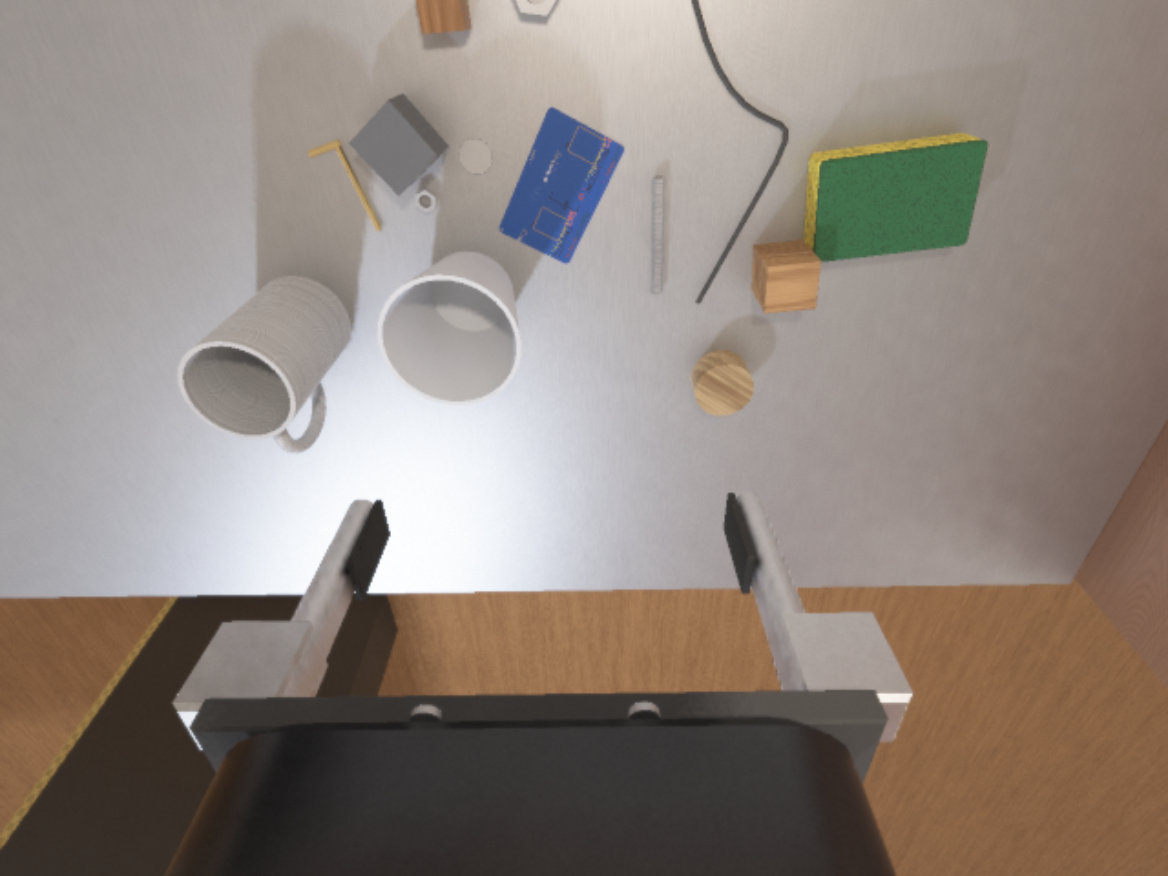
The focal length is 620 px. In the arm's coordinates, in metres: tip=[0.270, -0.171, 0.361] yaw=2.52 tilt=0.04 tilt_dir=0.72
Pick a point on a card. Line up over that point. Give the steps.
Card: at (561, 185)
Spot straight below the gripper: (578, 197)
Gap right in the picture ≈ -0.011 m
Gap up in the picture ≈ 0.008 m
Picture right, in the arm's axes = (cos(yaw), sin(yaw)) = (cos(2.52), sin(2.52)) = (-0.813, 0.582)
Picture up, in the arm's axes = (-sin(yaw), cos(yaw)) = (-0.582, -0.813)
Move = gap right · picture right + gap up · picture up = -0.011 · (-0.813, 0.582) + 0.008 · (-0.582, -0.813) = (0.004, -0.013) m
New position = tip + move = (0.270, -0.171) + (0.004, -0.013) = (0.274, -0.184) m
Distance to move = √(0.004² + (-0.013)²) = 0.014 m
Lined up to begin with (within 0.02 m)? 0.014 < 0.02, so yes
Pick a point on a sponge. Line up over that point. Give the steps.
Sponge: at (893, 196)
Spot straight below the gripper: (578, 197)
Gap right in the picture ≈ 0.196 m
Gap up in the picture ≈ 0.004 m
Picture right, in the arm's axes = (cos(yaw), sin(yaw)) = (cos(2.52), sin(2.52)) = (-0.813, 0.582)
Picture up, in the arm's axes = (-sin(yaw), cos(yaw)) = (-0.582, -0.813)
Move = gap right · picture right + gap up · picture up = 0.196 · (-0.813, 0.582) + 0.004 · (-0.582, -0.813) = (-0.162, 0.111) m
New position = tip + move = (0.270, -0.171) + (-0.162, 0.111) = (0.108, -0.060) m
Distance to move = √((-0.162)² + 0.111²) = 0.196 m
Lined up to begin with (within 0.02 m)? 0.196 ≥ 0.02, so no
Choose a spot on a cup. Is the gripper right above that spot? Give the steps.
Cup: at (453, 331)
Spot straight below the gripper: (578, 197)
Gap right in the picture ≈ -0.095 m
Gap up in the picture ≈ -0.091 m
Picture right, in the arm's axes = (cos(yaw), sin(yaw)) = (cos(2.52), sin(2.52)) = (-0.813, 0.582)
Picture up, in the arm's axes = (-sin(yaw), cos(yaw)) = (-0.582, -0.813)
Move = gap right · picture right + gap up · picture up = -0.095 · (-0.813, 0.582) + (-0.091) · (-0.582, -0.813) = (0.130, 0.019) m
New position = tip + move = (0.270, -0.171) + (0.130, 0.019) = (0.400, -0.152) m
Distance to move = √(0.130² + 0.019²) = 0.131 m
Lined up (within 0.02 m)? 0.131 ≥ 0.02, so no
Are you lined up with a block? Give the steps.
Block: at (398, 143)
Spot straight below the gripper: (578, 197)
Gap right in the picture ≈ -0.104 m
Gap up in the picture ≈ 0.041 m
Picture right, in the arm's axes = (cos(yaw), sin(yaw)) = (cos(2.52), sin(2.52)) = (-0.813, 0.582)
Picture up, in the arm's axes = (-sin(yaw), cos(yaw)) = (-0.582, -0.813)
Move = gap right · picture right + gap up · picture up = -0.104 · (-0.813, 0.582) + 0.041 · (-0.582, -0.813) = (0.061, -0.094) m
New position = tip + move = (0.270, -0.171) + (0.061, -0.094) = (0.331, -0.265) m
Distance to move = √(0.061² + (-0.094)²) = 0.112 m
Lined up (within 0.02 m)? 0.112 ≥ 0.02, so no
